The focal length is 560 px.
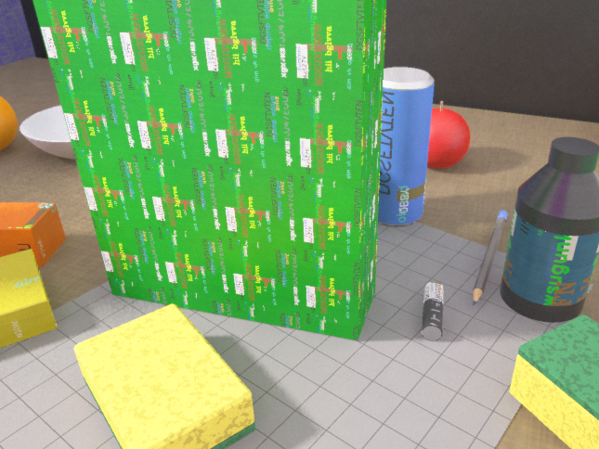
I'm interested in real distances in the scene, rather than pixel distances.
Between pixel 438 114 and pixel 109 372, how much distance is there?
1.350ft

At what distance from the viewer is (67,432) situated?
0.329m

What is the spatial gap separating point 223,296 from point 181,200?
0.077m

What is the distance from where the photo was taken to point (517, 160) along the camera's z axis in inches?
24.40

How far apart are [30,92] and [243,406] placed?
75.6 centimetres

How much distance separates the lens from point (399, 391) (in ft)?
1.117

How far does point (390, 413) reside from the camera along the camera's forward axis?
1.071 ft

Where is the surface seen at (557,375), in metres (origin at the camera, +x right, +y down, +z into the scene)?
(0.140, 0.082, 0.293)

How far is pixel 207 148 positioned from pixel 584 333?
0.822ft

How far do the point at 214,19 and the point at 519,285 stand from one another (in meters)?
0.266

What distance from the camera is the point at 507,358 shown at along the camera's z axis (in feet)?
1.176

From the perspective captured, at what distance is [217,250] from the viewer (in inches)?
14.93

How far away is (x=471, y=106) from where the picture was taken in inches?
30.82

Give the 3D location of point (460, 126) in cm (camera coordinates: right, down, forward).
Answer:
(16.8, -10.3, 57.4)

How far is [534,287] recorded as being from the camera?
1.237 ft

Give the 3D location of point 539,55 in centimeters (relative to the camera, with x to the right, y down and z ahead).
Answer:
(31.5, -22.3, 71.3)

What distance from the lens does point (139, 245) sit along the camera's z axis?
1.313 feet
